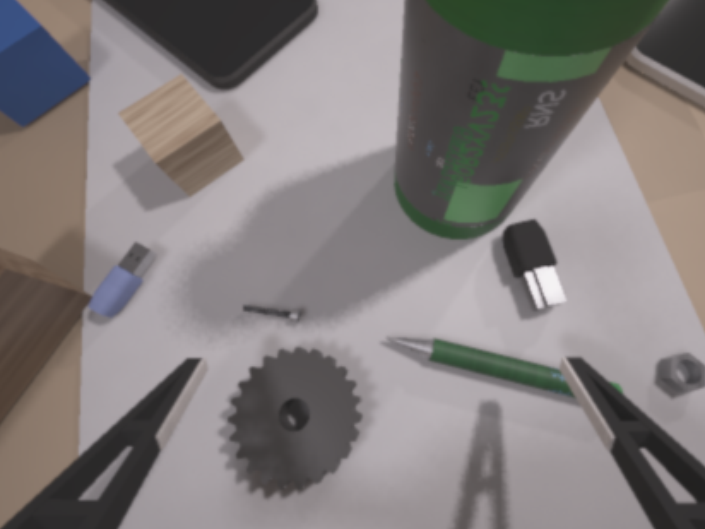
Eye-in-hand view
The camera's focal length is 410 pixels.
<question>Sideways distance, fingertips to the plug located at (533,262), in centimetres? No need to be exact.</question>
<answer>Right 6 cm.</answer>
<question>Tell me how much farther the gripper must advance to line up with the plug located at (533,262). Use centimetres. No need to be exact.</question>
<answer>4 cm.</answer>
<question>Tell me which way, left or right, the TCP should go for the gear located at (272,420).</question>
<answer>Left.</answer>
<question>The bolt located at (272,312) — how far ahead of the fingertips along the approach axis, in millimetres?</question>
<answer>39 mm.</answer>
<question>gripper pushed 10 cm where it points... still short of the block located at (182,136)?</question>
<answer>No.</answer>
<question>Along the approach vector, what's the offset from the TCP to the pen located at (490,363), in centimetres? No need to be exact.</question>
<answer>2 cm.</answer>
